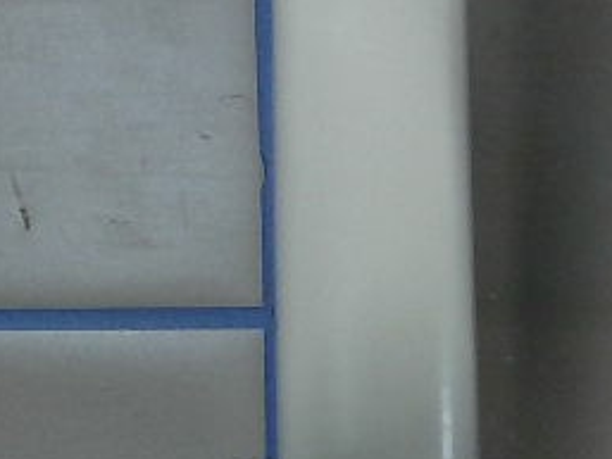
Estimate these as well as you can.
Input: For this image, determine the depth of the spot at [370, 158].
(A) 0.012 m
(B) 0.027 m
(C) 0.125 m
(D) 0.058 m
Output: (C) 0.125 m
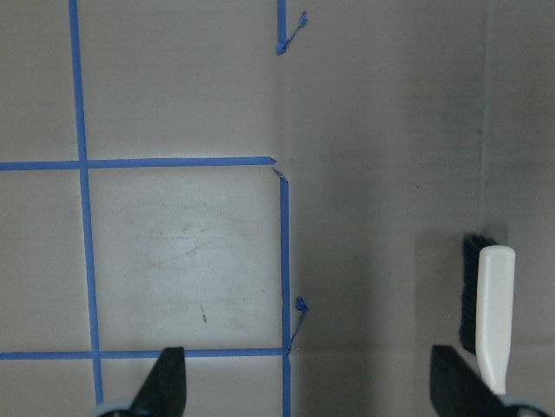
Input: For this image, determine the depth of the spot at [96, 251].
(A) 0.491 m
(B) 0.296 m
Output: (A) 0.491 m
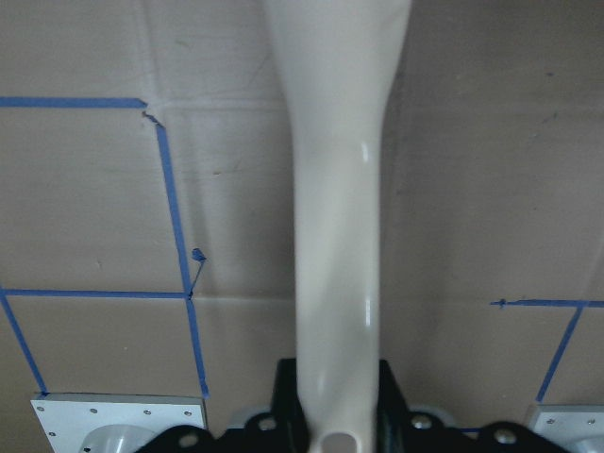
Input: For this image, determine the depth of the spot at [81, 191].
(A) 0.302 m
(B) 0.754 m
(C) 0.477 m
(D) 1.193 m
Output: (C) 0.477 m
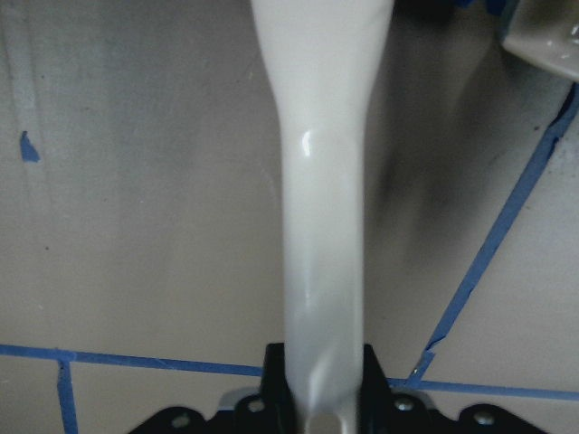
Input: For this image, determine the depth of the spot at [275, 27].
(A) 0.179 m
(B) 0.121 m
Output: (B) 0.121 m
